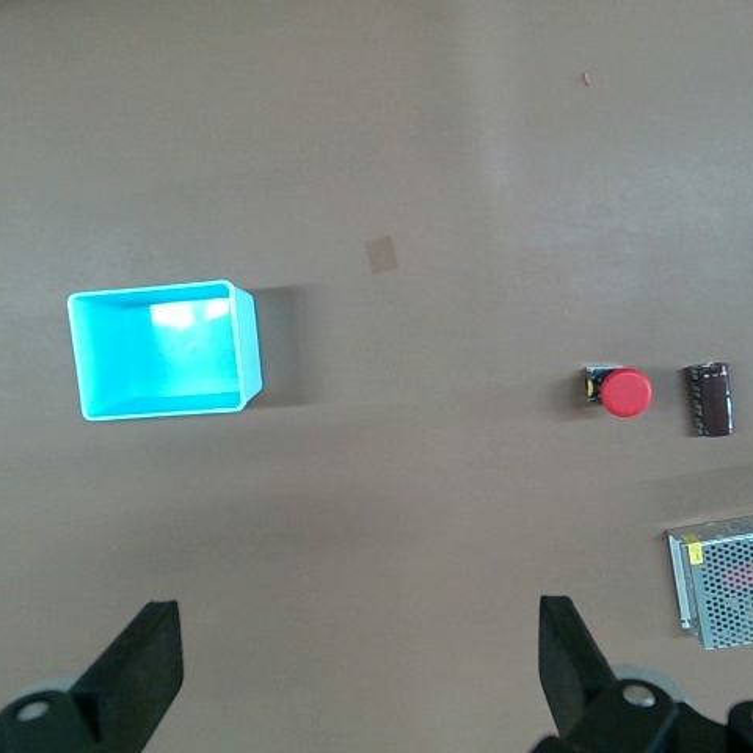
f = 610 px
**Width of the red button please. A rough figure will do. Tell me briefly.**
Close to 4cm.

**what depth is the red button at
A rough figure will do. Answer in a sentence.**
It's 47cm away.

